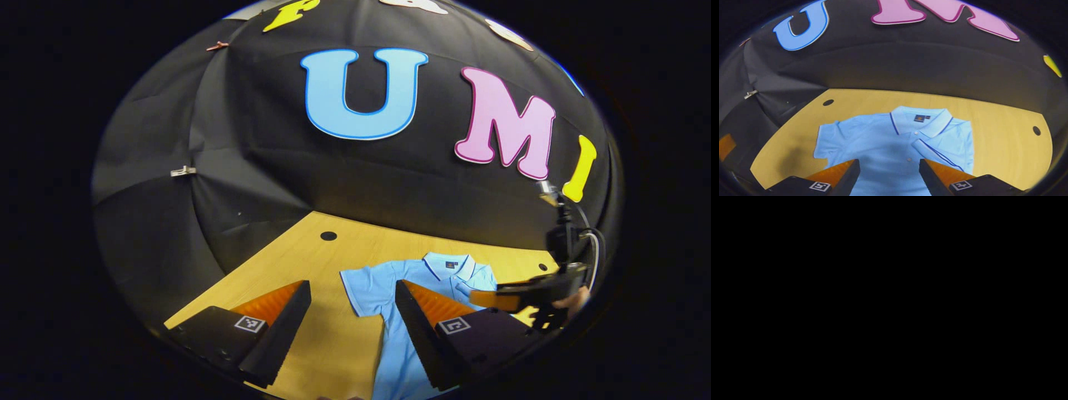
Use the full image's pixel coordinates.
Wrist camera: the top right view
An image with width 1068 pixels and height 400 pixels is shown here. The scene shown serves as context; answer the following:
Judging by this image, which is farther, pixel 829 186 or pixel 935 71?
pixel 935 71

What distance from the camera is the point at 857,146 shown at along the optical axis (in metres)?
0.25

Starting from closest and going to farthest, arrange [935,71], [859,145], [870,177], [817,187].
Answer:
[817,187], [870,177], [859,145], [935,71]

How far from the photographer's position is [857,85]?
20.10 inches

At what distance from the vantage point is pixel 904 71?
388 mm

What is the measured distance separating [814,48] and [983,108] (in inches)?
29.03

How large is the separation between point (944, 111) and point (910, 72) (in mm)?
181

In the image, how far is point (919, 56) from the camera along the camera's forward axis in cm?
32.1

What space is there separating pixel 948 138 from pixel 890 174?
172mm

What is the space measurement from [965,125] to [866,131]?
0.29m

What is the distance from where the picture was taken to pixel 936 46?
0.28m

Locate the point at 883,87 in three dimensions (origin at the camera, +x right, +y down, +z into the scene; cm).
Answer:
(-4.1, -5.0, 48.3)

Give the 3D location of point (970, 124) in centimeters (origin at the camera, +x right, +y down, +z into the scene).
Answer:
(23.5, 7.7, 28.2)

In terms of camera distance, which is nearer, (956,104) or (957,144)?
(957,144)

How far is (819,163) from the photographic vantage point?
0.678 feet

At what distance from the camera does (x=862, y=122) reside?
33.3 centimetres

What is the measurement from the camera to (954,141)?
0.800 feet
